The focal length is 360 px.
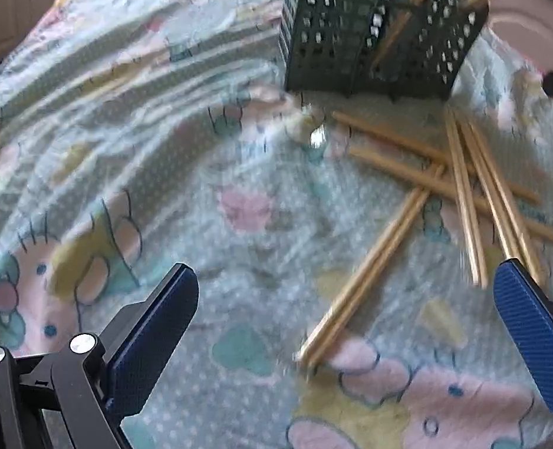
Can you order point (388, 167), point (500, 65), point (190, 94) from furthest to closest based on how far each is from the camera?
point (500, 65)
point (190, 94)
point (388, 167)

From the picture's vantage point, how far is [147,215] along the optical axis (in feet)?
0.655

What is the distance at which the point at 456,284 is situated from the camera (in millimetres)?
196

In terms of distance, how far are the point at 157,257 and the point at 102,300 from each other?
0.038 meters

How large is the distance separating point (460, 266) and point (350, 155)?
110 millimetres

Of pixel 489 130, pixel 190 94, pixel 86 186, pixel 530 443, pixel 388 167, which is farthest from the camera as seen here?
pixel 489 130

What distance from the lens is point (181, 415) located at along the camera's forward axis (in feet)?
0.453

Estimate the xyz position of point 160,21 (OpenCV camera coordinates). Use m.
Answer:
(-0.142, -0.221, 0.353)

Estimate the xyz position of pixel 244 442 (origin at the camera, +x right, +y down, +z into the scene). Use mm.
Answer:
(-17, 93, 135)

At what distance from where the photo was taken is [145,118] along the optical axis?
0.827ft

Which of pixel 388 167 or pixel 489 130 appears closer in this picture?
pixel 388 167

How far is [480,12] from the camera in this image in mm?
243

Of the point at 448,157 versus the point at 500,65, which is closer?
the point at 448,157

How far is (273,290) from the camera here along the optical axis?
0.183m

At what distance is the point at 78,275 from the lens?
0.550 feet

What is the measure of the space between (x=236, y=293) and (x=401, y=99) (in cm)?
25.1

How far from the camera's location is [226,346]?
0.162m

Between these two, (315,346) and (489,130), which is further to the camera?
(489,130)

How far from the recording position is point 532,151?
0.296m

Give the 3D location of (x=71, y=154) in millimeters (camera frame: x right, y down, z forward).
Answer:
(-142, -41, 218)

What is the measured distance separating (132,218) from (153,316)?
0.118m

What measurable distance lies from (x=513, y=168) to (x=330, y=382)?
0.832ft

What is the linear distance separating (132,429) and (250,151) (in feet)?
0.605
